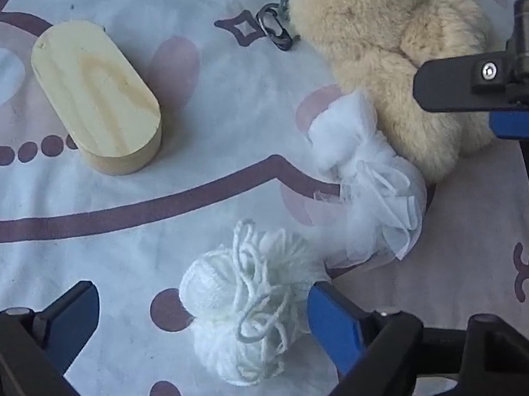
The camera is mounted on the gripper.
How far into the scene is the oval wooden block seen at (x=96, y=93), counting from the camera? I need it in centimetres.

Roughly 21.7 centimetres from the viewpoint.

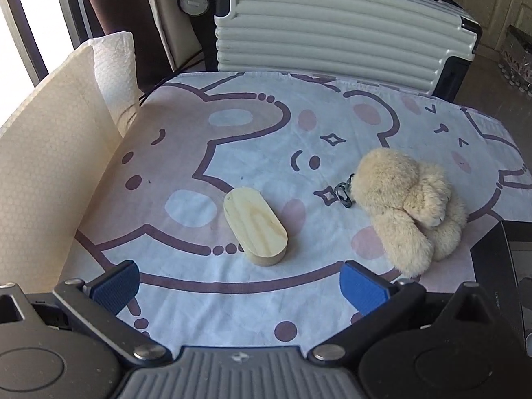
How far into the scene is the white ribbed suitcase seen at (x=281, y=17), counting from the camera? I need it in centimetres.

Roughly 42.8 centimetres from the viewpoint.

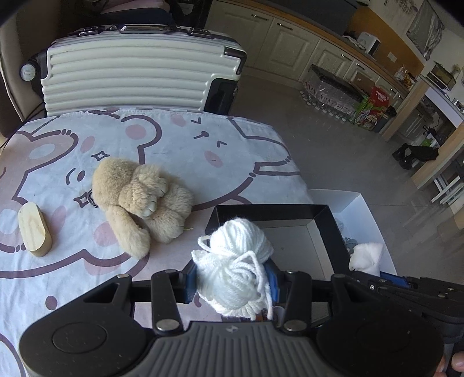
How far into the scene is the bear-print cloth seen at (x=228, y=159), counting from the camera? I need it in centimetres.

Roughly 43.1 centimetres from the viewpoint.

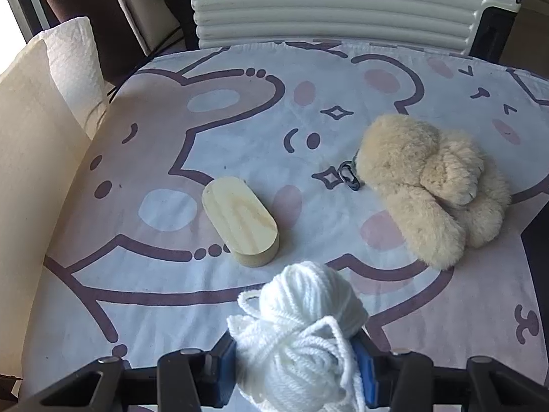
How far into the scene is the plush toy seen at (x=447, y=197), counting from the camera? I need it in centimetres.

Roughly 29.3 centimetres from the viewpoint.

